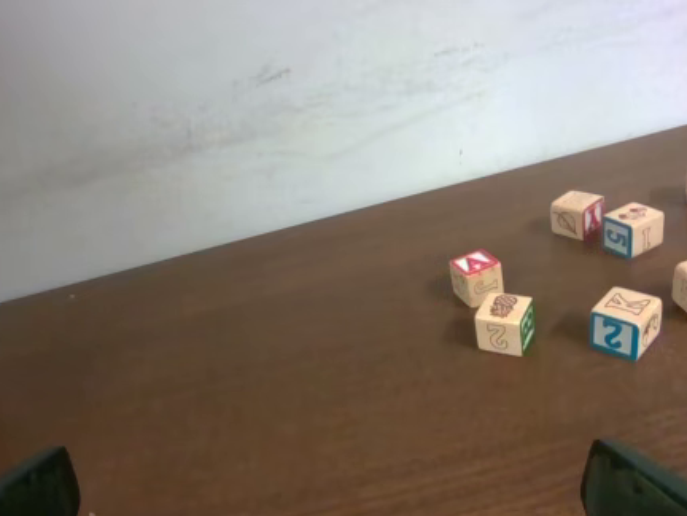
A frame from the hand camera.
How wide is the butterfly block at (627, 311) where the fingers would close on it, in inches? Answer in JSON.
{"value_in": 1.7}

